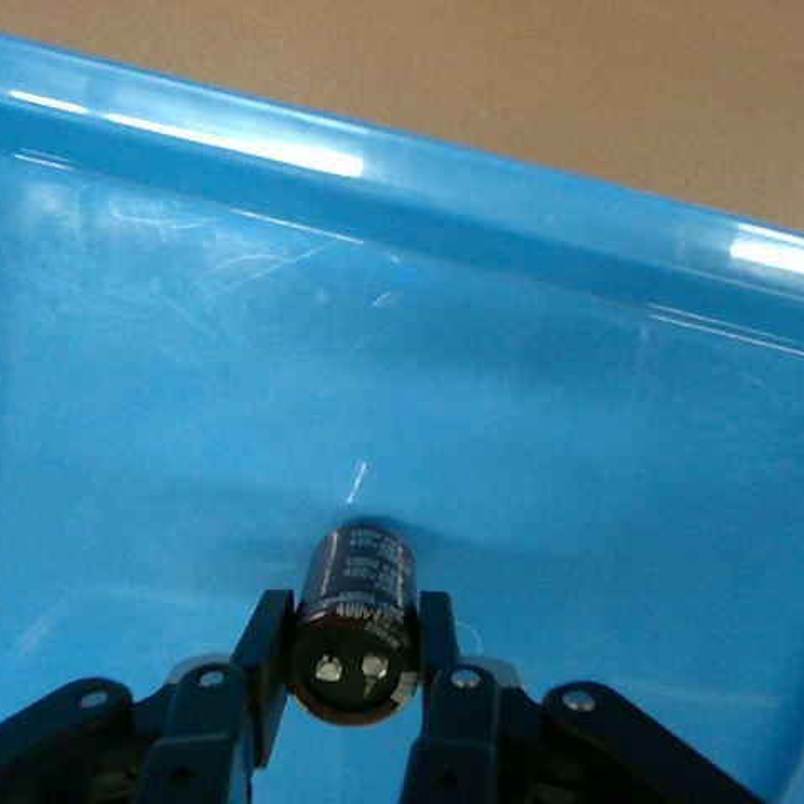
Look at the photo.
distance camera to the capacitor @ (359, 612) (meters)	0.135
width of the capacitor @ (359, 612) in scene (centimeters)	2.6
